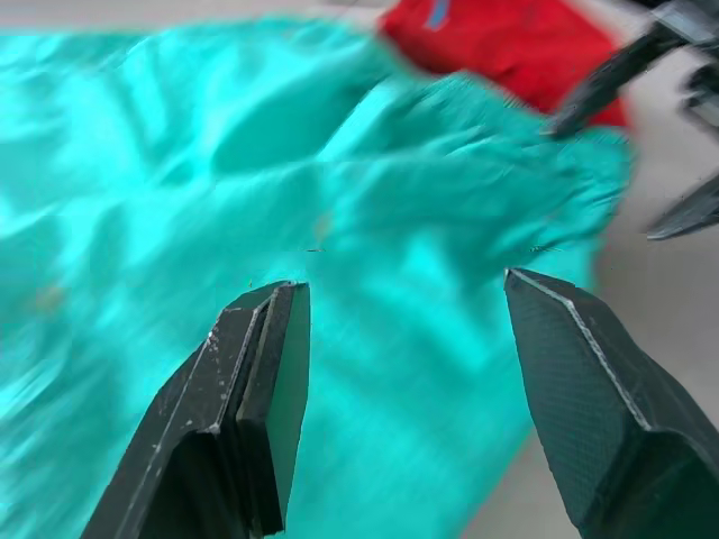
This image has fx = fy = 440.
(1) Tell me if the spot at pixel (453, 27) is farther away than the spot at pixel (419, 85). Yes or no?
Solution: Yes.
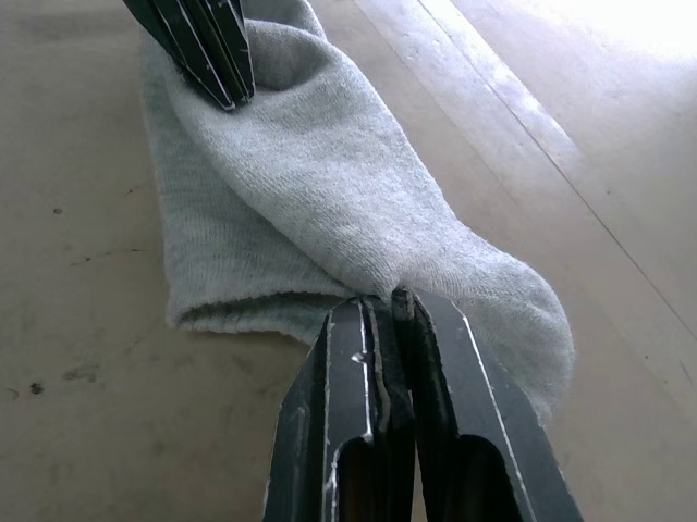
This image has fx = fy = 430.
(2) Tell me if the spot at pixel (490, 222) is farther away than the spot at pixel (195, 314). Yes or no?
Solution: Yes.
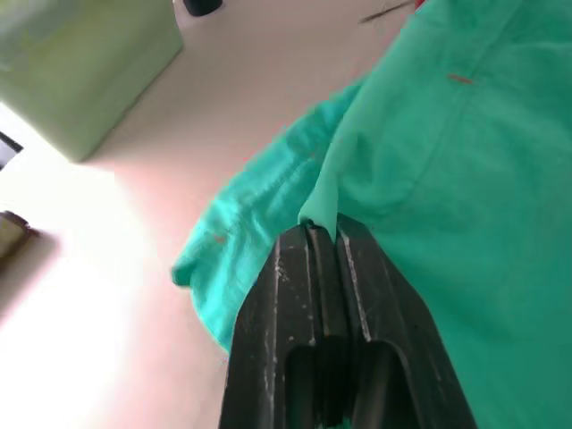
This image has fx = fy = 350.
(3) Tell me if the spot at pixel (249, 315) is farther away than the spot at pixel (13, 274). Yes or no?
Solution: No.
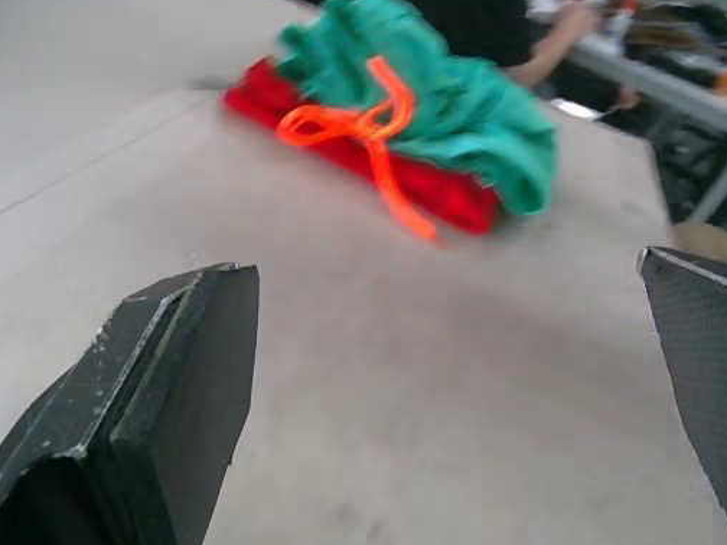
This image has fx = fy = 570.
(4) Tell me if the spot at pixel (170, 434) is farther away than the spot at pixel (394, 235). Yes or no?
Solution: No.
